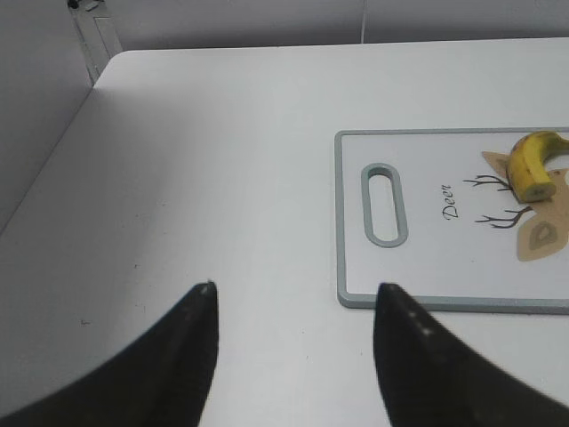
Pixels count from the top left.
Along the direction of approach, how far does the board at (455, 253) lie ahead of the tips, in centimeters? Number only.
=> 25.8
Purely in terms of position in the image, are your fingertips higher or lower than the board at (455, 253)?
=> Lower.
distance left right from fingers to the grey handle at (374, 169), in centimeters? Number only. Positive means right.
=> +9.3
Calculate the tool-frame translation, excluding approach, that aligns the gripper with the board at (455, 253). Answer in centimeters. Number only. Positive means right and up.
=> (+15.1, -11.5)
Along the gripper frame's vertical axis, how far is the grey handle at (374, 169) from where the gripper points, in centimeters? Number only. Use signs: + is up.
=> -6.5
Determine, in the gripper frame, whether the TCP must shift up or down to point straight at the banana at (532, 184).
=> down
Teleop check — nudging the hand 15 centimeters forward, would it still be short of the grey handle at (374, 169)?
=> Yes.
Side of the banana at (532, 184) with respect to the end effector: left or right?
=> right
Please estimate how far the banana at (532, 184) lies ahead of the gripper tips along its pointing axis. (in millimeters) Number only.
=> 292
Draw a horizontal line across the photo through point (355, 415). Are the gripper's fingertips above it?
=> Yes.
